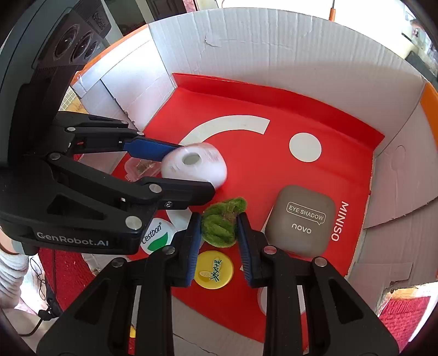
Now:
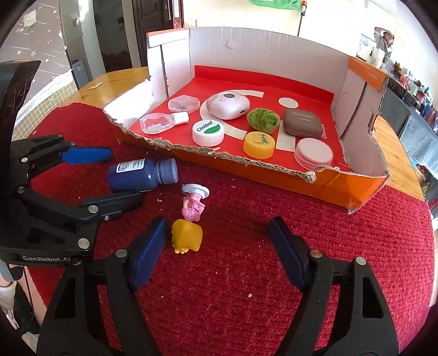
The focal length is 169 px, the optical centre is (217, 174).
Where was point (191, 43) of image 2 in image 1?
[158, 45]
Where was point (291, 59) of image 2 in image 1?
[318, 65]
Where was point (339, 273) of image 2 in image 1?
on the gripper
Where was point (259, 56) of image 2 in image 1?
[261, 57]
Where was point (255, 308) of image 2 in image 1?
out of view
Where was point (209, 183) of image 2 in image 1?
hidden
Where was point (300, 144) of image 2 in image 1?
hidden
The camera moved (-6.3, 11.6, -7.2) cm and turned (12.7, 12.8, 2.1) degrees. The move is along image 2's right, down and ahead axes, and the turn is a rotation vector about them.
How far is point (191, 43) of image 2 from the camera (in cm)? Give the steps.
Match in image 1: (158, 45)
Lens distortion: too large to triangulate
Depth ≈ 23.5 cm
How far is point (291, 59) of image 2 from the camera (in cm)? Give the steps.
Match in image 1: (318, 65)
Lens distortion: too large to triangulate
Depth ≈ 20.4 cm
